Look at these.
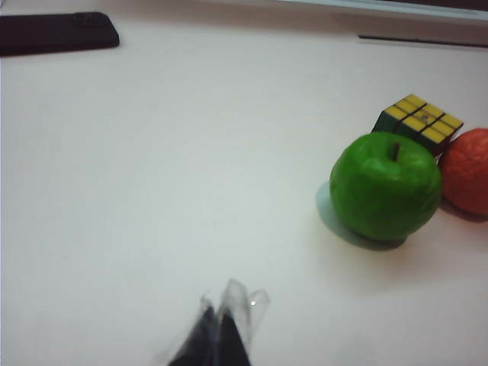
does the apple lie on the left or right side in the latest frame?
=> right
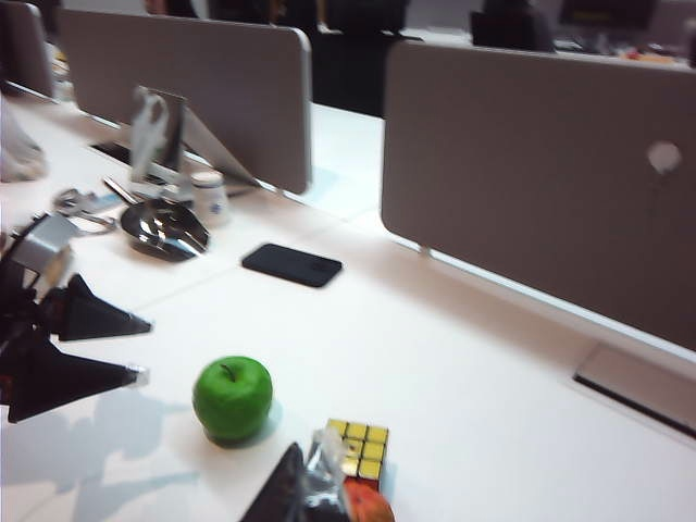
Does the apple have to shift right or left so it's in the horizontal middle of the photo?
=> right
